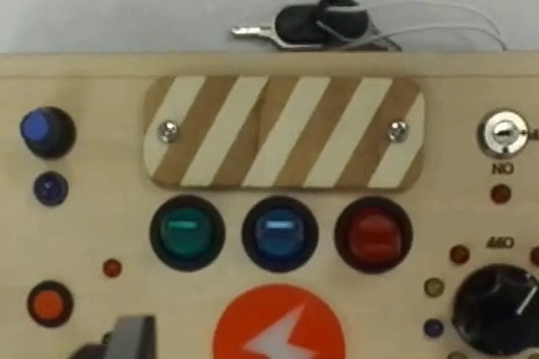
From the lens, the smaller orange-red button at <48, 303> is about 0.274 metres away.
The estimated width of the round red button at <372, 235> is 0.022 metres.
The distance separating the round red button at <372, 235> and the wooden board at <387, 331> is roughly 0.030 metres.
